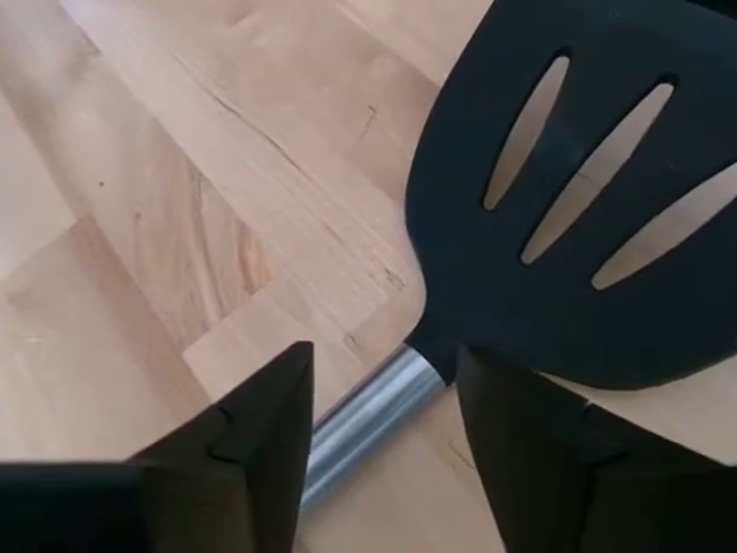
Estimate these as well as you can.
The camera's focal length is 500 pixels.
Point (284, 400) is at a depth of 0.08 m.
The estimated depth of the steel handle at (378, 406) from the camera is 0.14 m.
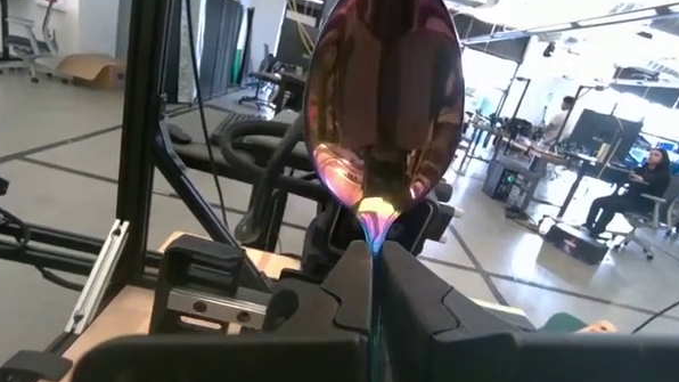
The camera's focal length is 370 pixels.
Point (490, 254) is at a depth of 3.31 m.
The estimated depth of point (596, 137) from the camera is 4.11 m.
